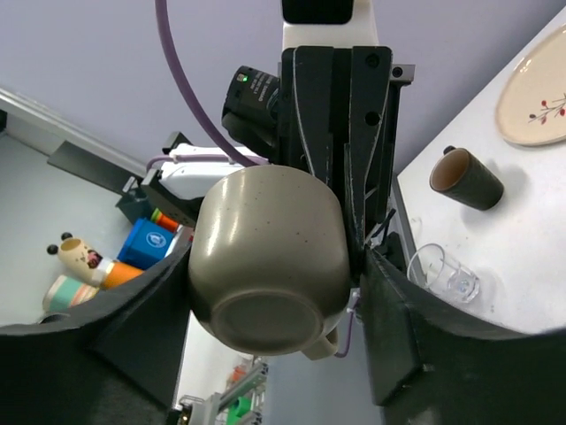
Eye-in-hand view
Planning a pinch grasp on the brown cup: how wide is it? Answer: 6.0 centimetres
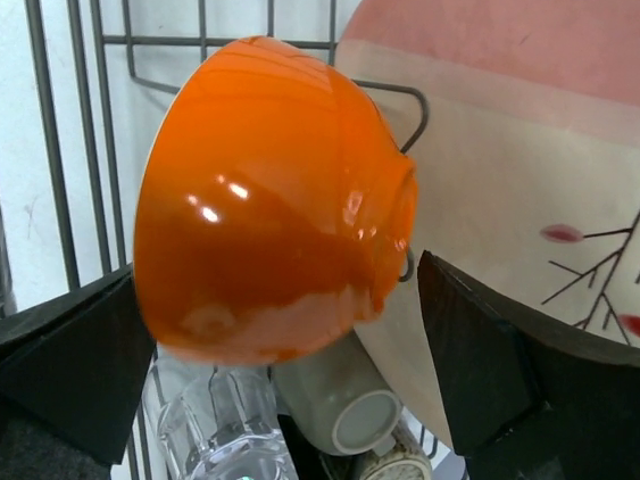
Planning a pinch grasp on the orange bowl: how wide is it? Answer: 8.1 centimetres
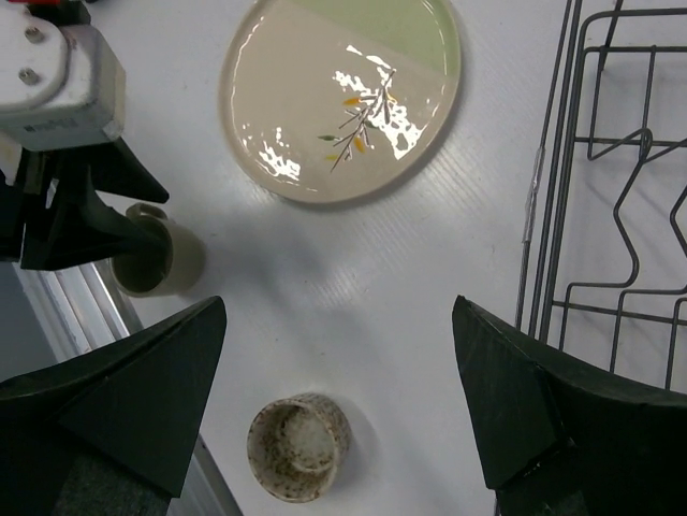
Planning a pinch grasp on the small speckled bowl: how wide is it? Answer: 7.1 centimetres
